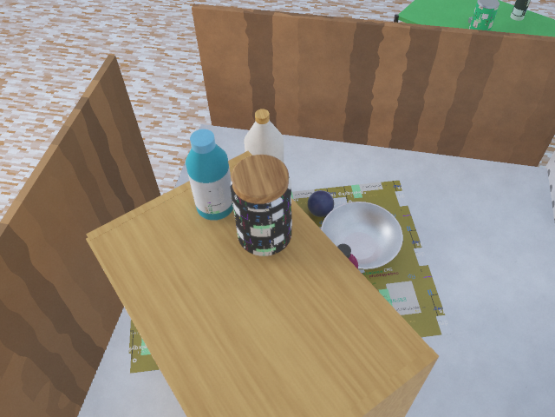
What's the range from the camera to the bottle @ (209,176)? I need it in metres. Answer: Depth: 0.66 m.
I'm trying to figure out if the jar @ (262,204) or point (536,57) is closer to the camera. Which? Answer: The jar @ (262,204), I think.
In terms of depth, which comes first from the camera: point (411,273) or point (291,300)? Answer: Should be point (291,300).
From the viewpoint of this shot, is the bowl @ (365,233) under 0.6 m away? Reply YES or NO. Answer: NO
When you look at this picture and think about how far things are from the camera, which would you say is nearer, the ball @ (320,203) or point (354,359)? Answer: Pretty sure it's point (354,359).
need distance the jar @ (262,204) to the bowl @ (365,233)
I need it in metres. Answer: It's about 0.71 m.
